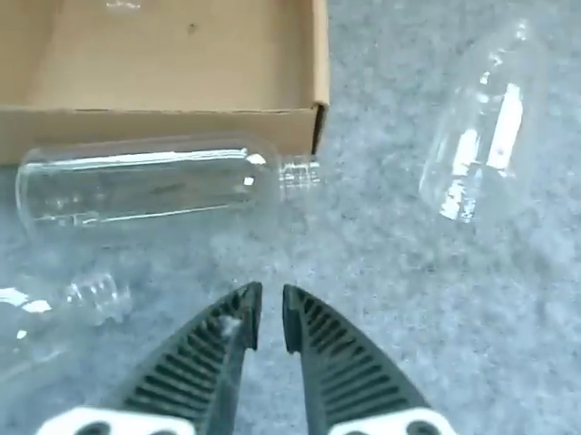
### Estimate how far pixel (x=45, y=362) lies from pixel (x=237, y=342) in the physical scene. Round it.
8 cm

### Is pixel (x=221, y=352) in front of pixel (x=389, y=148), as seen from the camera? Answer yes or no.
Yes

### How far is pixel (x=476, y=406) located from pixel (x=389, y=148)? Round it.
12 cm

### distance from camera to pixel (x=237, y=342)? Round it.
10 cm

### I'm checking: pixel (x=88, y=213) further than 29 cm from the camera? Answer yes or no.
No

### Which is at a greater distance from the camera, pixel (x=174, y=41) or pixel (x=45, y=362)?
Pixel (x=174, y=41)

### What distance is pixel (x=476, y=406) from the camera at? Round it.
15 cm

